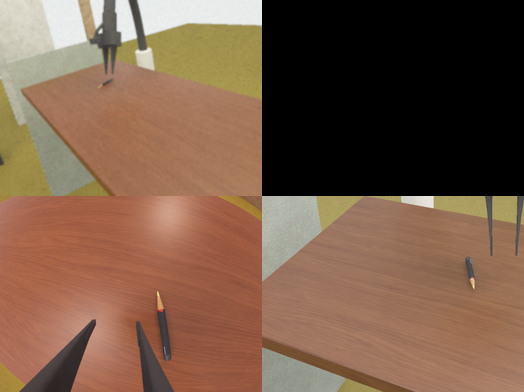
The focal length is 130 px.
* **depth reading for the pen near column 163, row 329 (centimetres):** 16
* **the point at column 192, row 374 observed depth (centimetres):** 16
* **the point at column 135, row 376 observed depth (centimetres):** 17
